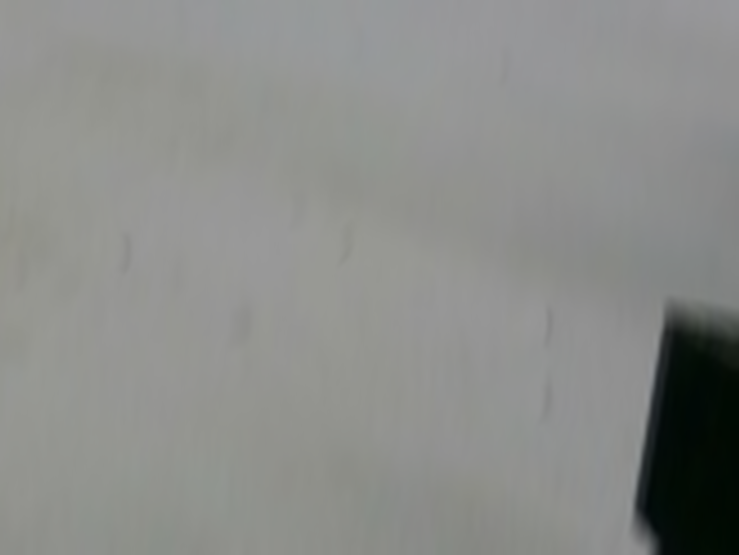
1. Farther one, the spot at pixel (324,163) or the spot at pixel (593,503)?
spot at pixel (324,163)
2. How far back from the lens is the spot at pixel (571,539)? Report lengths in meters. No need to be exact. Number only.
0.15
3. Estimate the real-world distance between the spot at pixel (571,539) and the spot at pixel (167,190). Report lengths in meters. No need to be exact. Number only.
0.11
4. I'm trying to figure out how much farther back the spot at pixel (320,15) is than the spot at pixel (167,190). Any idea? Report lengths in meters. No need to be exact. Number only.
0.07
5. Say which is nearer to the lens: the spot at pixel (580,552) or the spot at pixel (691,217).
spot at pixel (580,552)
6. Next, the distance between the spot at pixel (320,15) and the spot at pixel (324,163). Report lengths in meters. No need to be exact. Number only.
0.08
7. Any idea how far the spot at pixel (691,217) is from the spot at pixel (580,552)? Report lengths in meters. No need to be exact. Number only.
0.09
